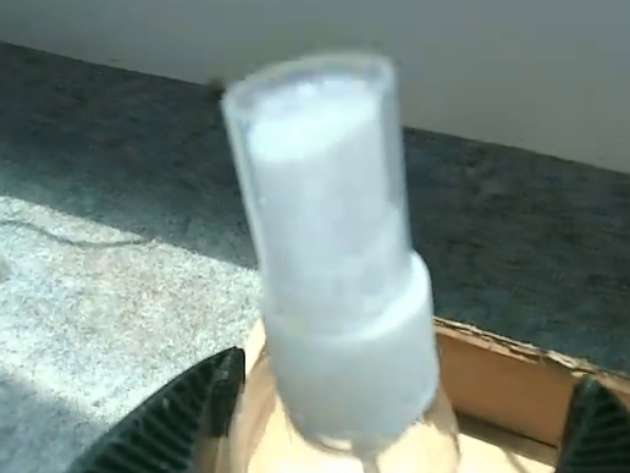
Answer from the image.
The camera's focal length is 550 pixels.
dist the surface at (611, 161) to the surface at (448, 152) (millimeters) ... 73
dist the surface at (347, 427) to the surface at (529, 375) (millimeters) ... 108
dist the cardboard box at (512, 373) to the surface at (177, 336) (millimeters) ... 118
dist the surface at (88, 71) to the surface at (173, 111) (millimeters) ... 71
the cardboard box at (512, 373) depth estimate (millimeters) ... 160
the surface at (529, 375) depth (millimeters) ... 158
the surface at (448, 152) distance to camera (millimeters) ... 273
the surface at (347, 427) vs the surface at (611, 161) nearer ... surface at (347, 427)
